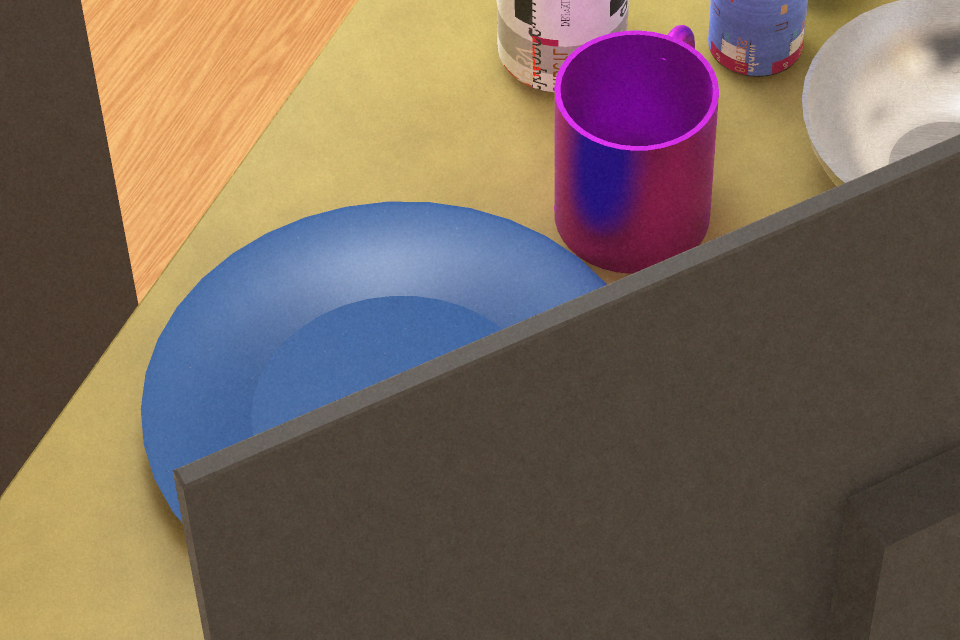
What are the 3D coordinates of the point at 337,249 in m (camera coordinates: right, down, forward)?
(-0.075, -0.037, 1.424)

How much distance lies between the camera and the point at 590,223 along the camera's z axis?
1405 mm

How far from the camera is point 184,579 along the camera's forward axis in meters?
1.313

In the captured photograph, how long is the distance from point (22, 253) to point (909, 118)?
2.642 feet

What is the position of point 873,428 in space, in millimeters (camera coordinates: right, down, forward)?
(140, 39, 971)

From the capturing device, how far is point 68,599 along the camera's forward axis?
1.307 meters

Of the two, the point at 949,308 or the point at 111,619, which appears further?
the point at 111,619

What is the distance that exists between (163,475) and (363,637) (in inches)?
17.48

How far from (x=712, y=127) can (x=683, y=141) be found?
2.6 cm

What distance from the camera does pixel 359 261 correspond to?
1.421m

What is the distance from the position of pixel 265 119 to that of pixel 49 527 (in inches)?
54.82

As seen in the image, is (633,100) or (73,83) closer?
(633,100)

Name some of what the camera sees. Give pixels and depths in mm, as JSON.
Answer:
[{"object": "mug", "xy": [626, 184], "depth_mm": 1371}]

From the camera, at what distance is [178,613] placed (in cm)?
130.1

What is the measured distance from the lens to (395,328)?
4.596 ft

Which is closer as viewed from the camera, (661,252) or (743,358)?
(743,358)

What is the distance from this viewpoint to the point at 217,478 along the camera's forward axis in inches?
31.46

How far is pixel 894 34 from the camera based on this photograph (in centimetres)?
148.1
